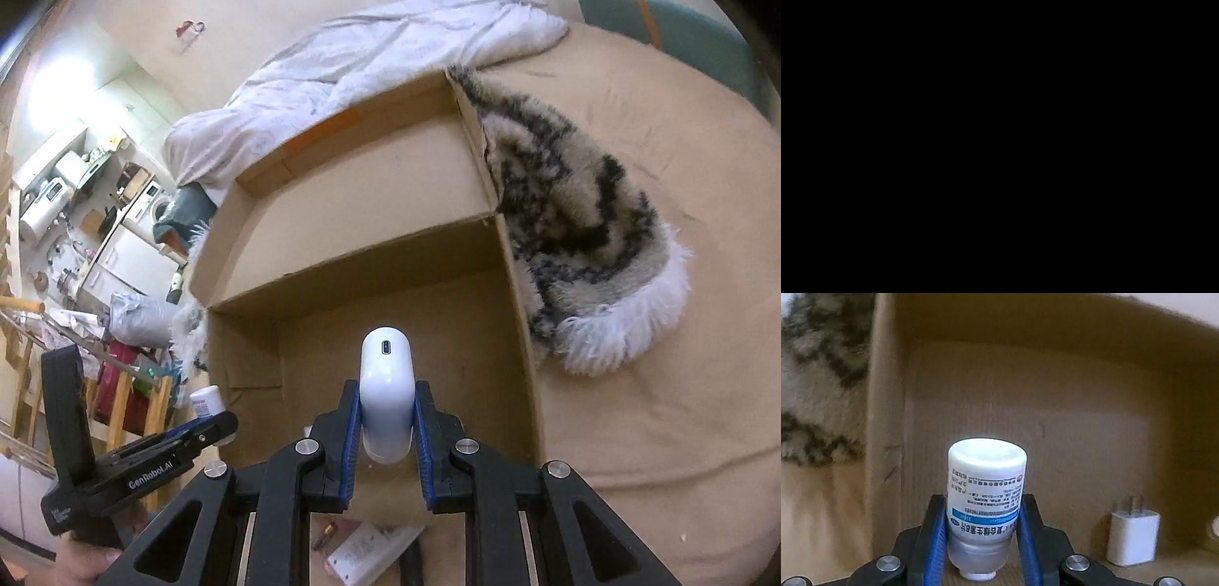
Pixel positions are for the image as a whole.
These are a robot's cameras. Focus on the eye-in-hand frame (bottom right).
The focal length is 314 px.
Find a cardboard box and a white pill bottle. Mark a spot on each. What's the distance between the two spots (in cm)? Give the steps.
Cardboard box: at (1086, 401), depth ~ 24.1 cm
White pill bottle: at (982, 497), depth ~ 9.6 cm
Offset in the image plane ~ 9.2 cm
Depth offset = 24.1 - 9.6 = 14.5 cm
Straight-line distance = sqrt(offset in the image plane**2 + depth offset**2) = sqrt(9.2**2 + 14.5**2) = 17.2 cm
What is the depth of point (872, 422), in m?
0.119
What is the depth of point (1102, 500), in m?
0.238
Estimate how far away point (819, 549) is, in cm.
19.7
